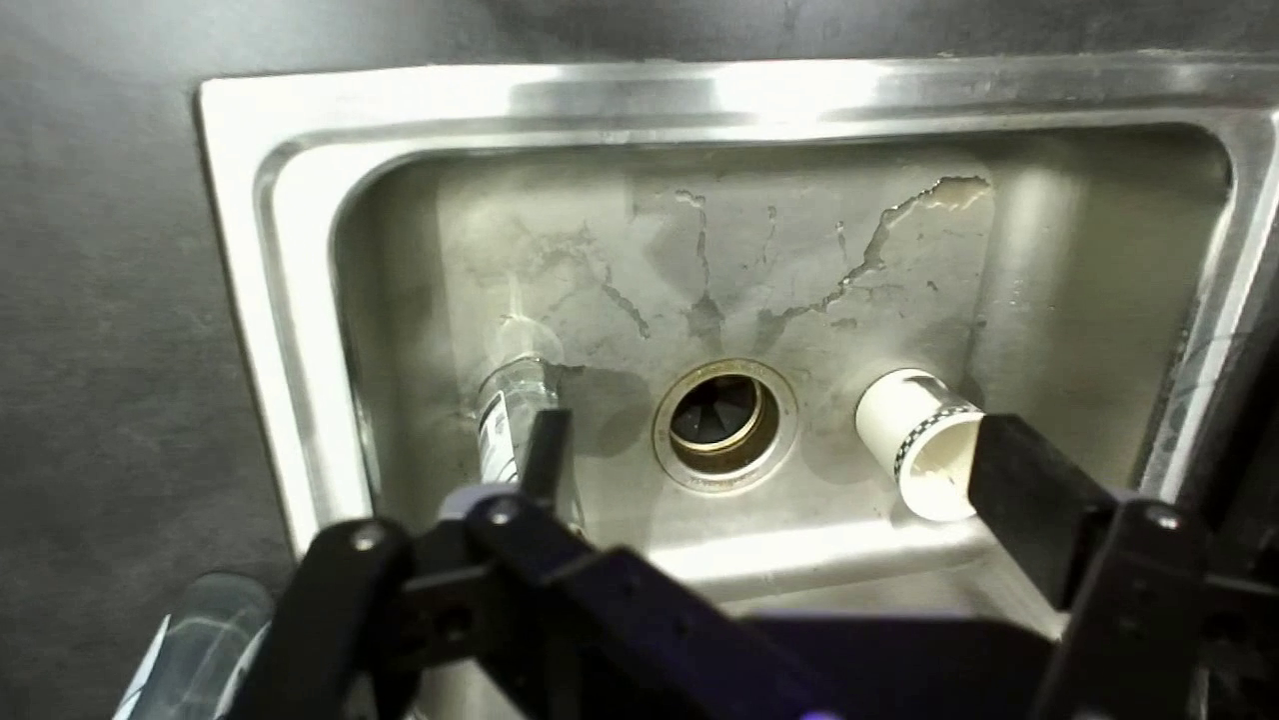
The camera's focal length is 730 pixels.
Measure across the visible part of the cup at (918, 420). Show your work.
True size ~ 10.6 cm
Endpoints: (911, 509), (923, 371)
Apparent size = sqrt((923 - 911)**2 + (509 - 371)**2) = 139 px
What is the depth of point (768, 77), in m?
0.327
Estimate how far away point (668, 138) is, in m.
0.330
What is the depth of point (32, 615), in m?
0.371
